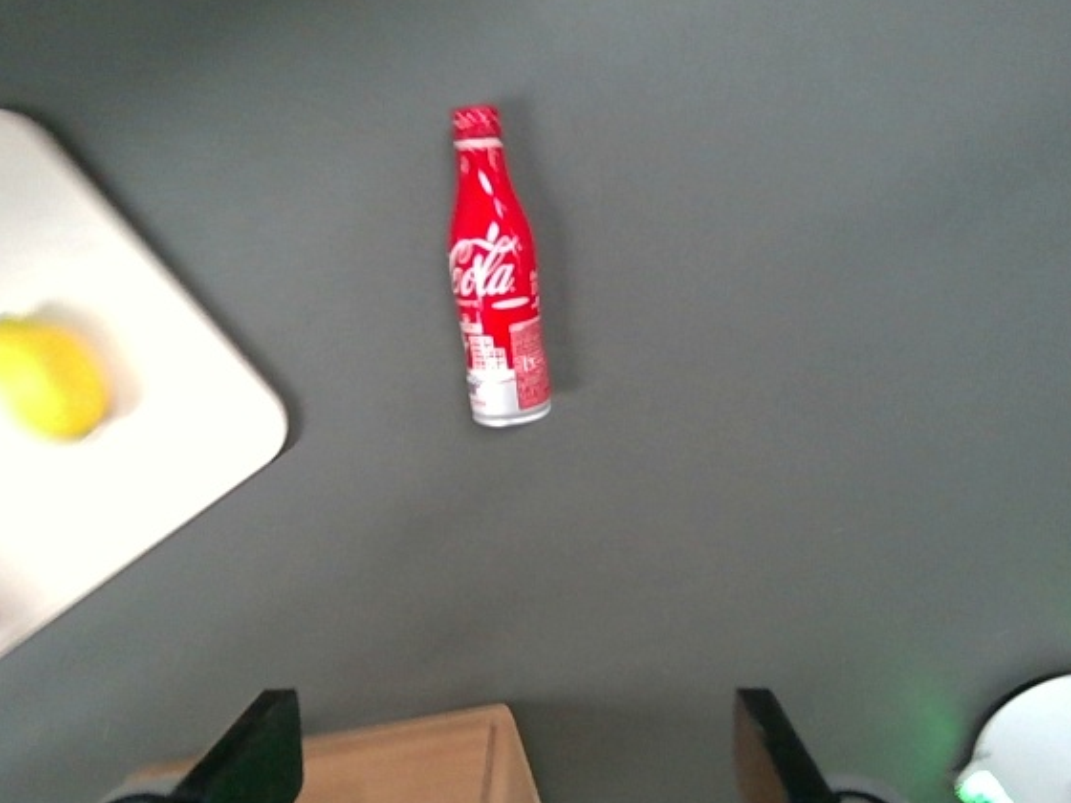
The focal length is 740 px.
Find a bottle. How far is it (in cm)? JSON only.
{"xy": [494, 268], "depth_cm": 42.9}
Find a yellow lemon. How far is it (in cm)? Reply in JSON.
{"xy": [39, 364], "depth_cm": 44.2}
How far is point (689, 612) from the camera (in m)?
0.567
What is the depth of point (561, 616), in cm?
56.6
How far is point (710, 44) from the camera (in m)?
0.432
